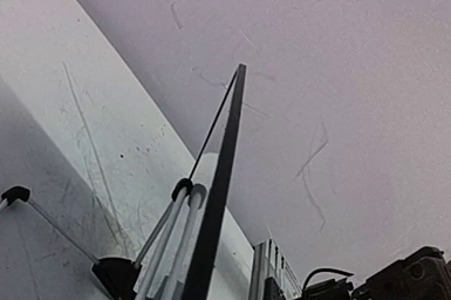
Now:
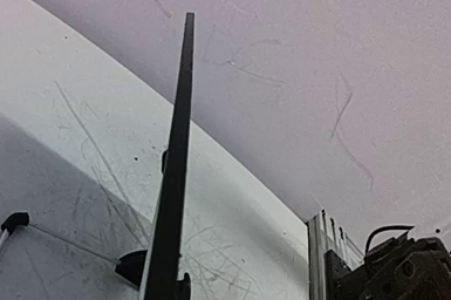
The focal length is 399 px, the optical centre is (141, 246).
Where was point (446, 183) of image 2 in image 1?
[390, 241]
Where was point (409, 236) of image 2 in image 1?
[348, 280]
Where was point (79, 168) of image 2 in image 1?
[72, 154]
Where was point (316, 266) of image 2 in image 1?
[256, 289]
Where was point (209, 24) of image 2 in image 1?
[216, 43]
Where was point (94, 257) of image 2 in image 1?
[74, 246]
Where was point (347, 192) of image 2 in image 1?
[297, 228]
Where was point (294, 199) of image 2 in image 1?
[247, 223]
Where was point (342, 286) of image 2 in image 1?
out of view
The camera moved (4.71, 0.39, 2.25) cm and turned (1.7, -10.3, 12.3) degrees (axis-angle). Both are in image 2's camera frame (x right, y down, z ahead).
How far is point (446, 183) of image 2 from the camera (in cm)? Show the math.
Match in image 1: (390, 241)
Lens distortion: too large to triangulate
Depth ≈ 55.9 cm
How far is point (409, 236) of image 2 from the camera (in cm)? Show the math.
Match in image 1: (348, 280)
Lens distortion: too large to triangulate
Depth ≈ 46.3 cm
